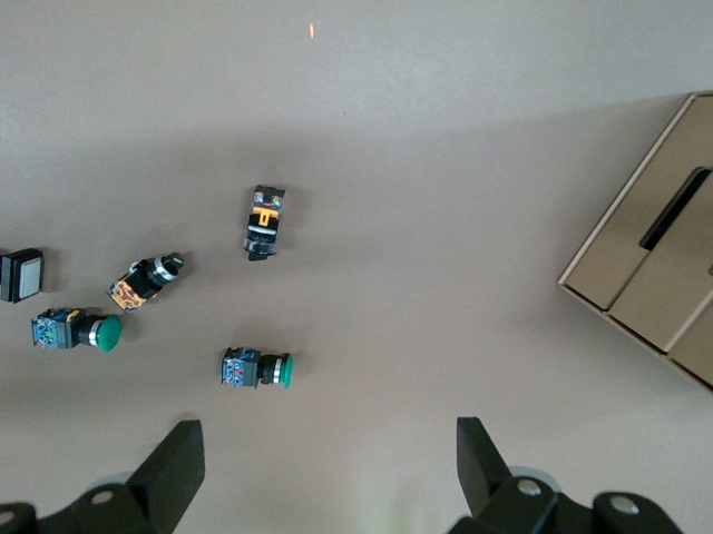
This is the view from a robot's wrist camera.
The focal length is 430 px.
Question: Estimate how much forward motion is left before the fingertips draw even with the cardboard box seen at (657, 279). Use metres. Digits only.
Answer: 0.227

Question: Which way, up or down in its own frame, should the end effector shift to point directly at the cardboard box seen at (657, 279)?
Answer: up

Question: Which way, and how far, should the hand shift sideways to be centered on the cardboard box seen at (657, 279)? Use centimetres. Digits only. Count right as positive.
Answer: 28.5

